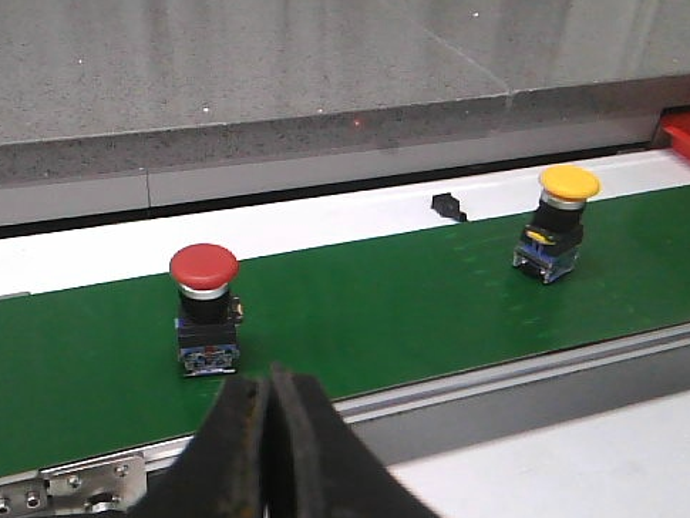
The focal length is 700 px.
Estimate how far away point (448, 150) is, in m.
0.741
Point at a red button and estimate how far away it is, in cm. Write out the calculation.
Position in the image: (201, 265)
Edges: (170, 266), (238, 266)
Span in pixels = 238 - 170 = 68 px
True span: about 3.7 cm
Depth = focal length * true span / span in pixels = 700 * 3.7 / 68 = 38.1 cm
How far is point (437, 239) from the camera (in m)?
0.535
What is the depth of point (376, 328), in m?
0.453
